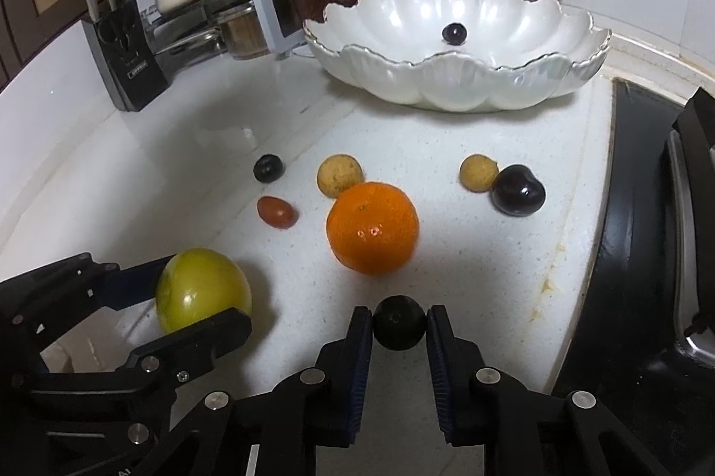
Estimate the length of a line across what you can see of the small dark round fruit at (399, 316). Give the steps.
Actual size ≈ 2.2 cm
Edge pixels: (399, 295), (399, 350)
Size in pixels = 350 - 295 = 55 px
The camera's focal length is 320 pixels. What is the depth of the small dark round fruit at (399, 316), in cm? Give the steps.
Distance from the camera = focal length * actual size / size in pixels = 320 * 2.2 / 55 = 12.8 cm
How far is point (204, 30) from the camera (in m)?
0.417
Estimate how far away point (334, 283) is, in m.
0.161
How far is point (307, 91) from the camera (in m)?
0.301
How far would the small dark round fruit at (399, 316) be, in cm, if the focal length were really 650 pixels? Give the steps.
Distance from the camera = focal length * actual size / size in pixels = 650 * 2.2 / 55 = 26.0 cm
